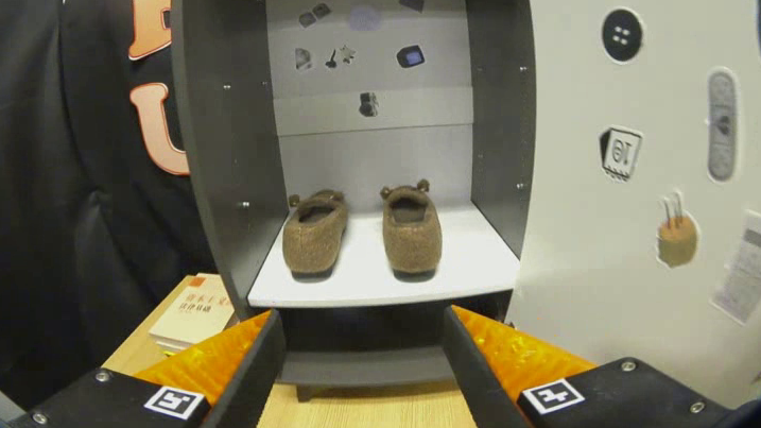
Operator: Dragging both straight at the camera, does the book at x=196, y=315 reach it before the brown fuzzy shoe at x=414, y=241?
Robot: No
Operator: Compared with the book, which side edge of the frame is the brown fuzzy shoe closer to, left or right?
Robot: Right
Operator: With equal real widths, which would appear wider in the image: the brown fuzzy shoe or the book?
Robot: The brown fuzzy shoe
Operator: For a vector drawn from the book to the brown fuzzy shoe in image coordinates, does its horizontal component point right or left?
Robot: Right
